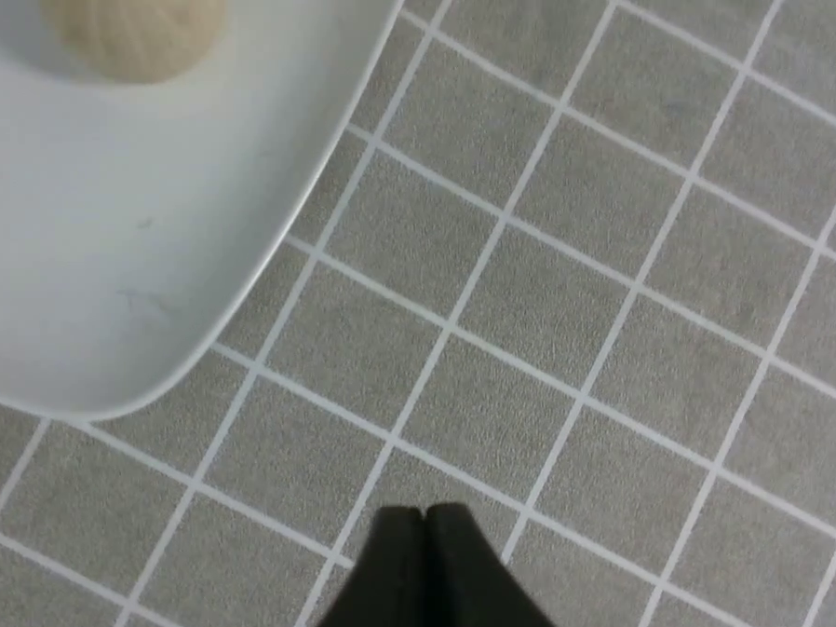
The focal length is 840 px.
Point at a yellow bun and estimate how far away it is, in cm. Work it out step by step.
Pixel: (141, 38)
Endpoints: (63, 41), (213, 41)
Span in the image = 213 - 63 = 150 px
Actual span ≈ 4.1 cm
Depth = focal length × actual span / span in the image = 840 × 4.1 / 150 = 23.0 cm
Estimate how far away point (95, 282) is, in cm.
25.9
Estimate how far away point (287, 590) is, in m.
0.266
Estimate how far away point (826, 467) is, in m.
0.282
